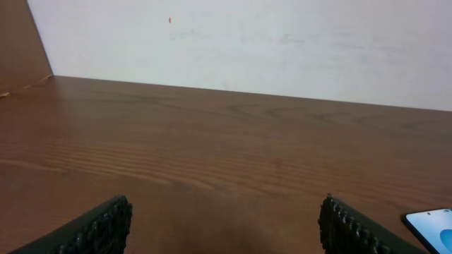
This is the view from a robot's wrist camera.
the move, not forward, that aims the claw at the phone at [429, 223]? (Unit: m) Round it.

right by 0.25 m, then down by 0.16 m

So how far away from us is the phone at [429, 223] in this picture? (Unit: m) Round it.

0.28 m

